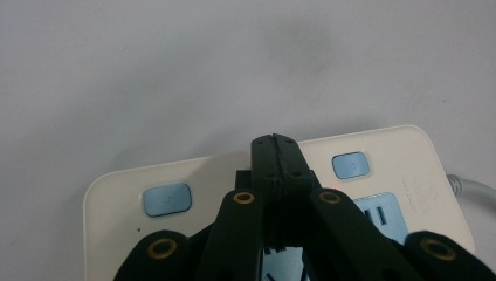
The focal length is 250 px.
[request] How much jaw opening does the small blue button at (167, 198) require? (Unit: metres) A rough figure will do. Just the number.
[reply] 0.01
